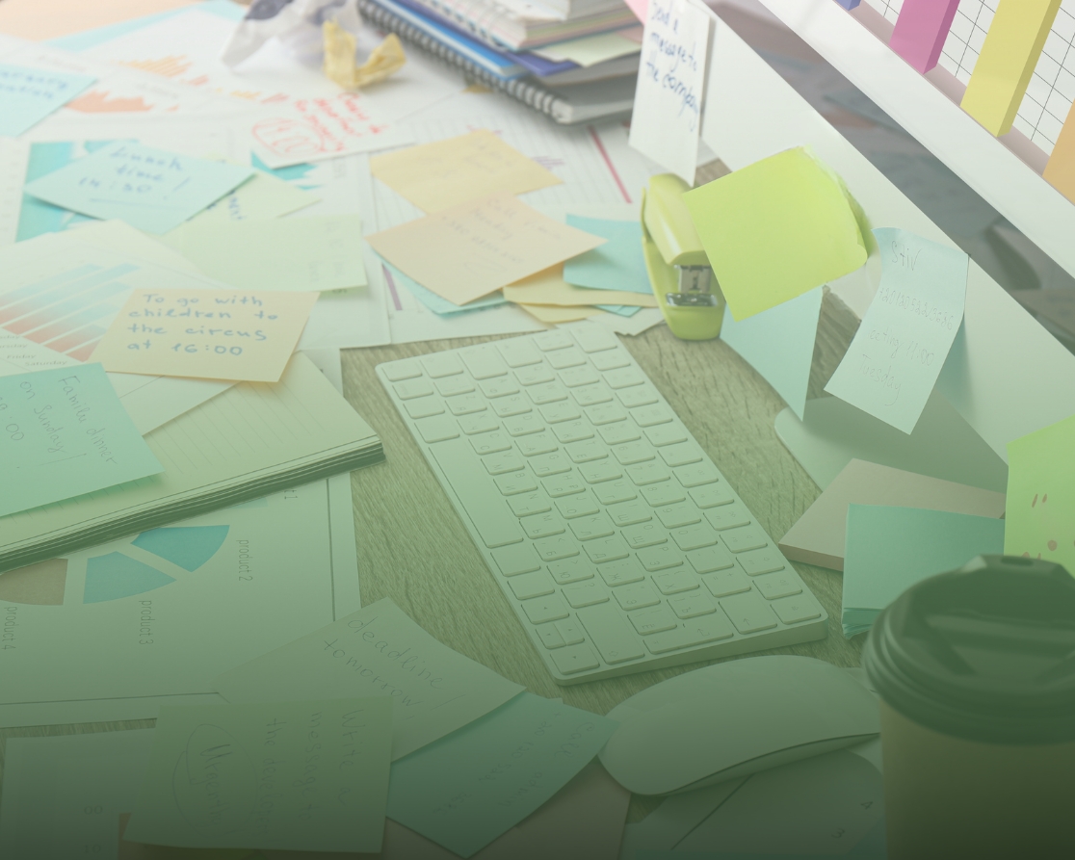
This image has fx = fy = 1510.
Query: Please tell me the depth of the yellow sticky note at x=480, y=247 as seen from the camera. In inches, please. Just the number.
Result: 28.1
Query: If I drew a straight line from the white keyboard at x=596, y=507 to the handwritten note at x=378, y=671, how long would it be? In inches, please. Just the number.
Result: 4.5
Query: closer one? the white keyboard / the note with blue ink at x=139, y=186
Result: white keyboard
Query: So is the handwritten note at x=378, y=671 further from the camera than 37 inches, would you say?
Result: No
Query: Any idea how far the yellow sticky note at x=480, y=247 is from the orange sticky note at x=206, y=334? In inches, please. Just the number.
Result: 5.8
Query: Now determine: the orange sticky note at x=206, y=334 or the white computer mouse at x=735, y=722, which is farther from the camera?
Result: orange sticky note
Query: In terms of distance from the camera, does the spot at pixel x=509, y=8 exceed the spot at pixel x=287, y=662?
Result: Yes
